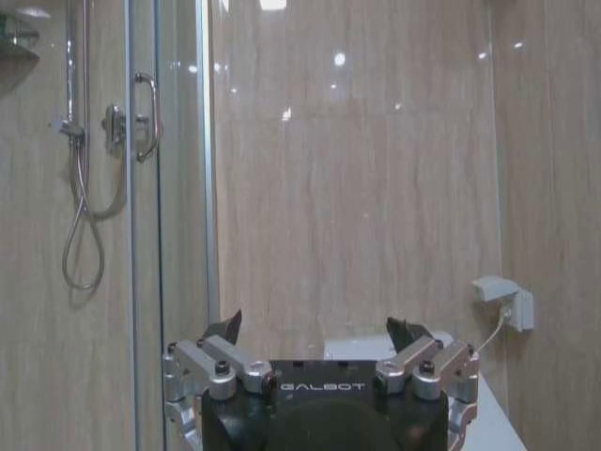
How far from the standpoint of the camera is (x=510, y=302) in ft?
3.17

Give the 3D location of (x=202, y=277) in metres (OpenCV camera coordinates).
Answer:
(-0.348, 0.116, 1.042)

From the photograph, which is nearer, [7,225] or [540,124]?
[540,124]

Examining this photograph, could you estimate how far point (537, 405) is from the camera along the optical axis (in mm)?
946

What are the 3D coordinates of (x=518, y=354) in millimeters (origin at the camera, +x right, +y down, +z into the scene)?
(730, 310, 1026)

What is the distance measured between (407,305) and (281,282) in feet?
1.49

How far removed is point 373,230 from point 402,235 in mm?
105

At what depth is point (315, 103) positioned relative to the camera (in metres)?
1.10

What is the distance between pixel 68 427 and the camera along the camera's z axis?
1.06 metres

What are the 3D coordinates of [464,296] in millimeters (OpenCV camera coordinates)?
(573, 171, 1083)

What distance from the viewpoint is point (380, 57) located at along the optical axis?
1109mm

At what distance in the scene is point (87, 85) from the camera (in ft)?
3.58

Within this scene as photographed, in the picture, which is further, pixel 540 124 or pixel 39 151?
pixel 39 151

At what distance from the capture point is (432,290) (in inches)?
42.71

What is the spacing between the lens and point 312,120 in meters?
1.10

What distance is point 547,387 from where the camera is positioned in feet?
2.96

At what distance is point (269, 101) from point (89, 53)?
67.6 cm

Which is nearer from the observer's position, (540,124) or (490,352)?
(540,124)

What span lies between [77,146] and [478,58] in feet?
4.84

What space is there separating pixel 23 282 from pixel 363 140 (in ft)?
4.19

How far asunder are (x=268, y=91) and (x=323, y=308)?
62.3 cm
